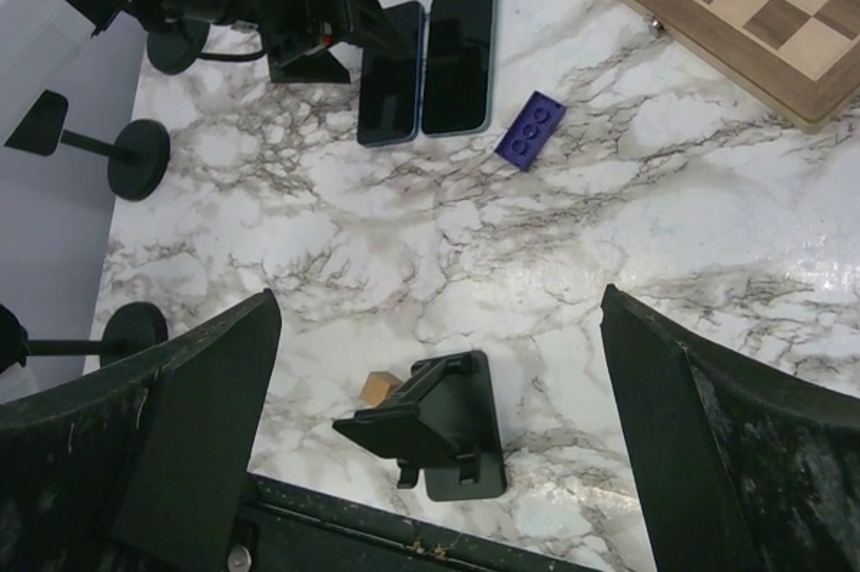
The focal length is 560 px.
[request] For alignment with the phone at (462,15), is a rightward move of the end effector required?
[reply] yes
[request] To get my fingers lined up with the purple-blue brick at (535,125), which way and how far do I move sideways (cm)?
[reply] Something like 7.1 cm to the right.
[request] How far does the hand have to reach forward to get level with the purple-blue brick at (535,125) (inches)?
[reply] Roughly 11.5 in.
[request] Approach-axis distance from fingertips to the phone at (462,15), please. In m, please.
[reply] Still 0.420 m.
